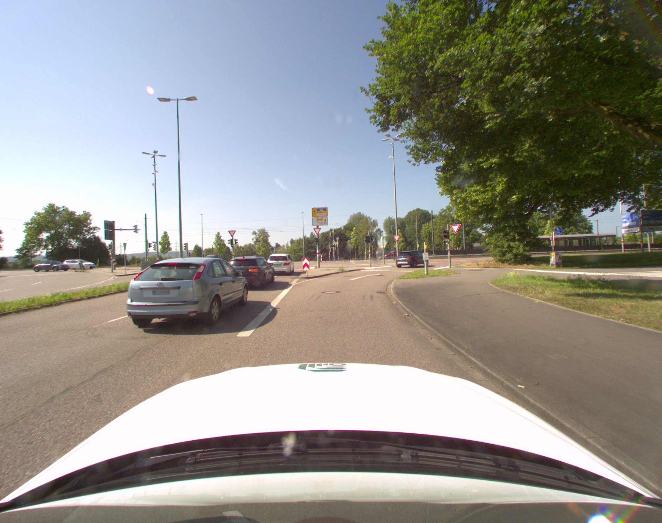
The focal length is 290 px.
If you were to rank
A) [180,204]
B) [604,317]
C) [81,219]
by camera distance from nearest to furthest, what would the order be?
[604,317], [180,204], [81,219]

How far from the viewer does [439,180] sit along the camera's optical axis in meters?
12.4

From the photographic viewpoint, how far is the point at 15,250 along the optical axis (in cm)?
6180

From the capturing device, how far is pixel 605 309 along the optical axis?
6164mm

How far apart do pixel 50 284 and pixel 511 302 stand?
93.3ft

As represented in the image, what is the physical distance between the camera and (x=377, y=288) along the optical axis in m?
12.3

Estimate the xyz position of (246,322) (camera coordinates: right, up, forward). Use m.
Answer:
(-1.88, -1.34, 6.50)

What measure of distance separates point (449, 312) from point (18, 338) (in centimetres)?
859

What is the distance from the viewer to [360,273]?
70.9 feet

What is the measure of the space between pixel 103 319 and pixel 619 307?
11.4 meters

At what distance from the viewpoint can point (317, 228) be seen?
30.7 m

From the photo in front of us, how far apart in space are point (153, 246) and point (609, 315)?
131 feet

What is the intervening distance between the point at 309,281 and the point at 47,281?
24.8m

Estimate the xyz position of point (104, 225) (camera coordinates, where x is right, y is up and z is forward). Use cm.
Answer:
(-2821, 443, 3513)

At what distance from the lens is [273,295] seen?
1112 centimetres

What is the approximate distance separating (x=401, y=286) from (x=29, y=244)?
3332 inches

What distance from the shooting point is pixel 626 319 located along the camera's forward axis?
538 centimetres

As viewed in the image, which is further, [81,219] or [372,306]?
[81,219]

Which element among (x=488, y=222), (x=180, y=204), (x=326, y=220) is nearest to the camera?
(x=180, y=204)

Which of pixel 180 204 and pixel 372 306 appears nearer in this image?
pixel 372 306

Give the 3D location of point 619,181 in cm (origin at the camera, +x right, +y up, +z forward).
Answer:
(2285, 630, 2418)

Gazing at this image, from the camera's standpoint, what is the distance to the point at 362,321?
6.62m

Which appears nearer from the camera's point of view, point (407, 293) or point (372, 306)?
point (372, 306)
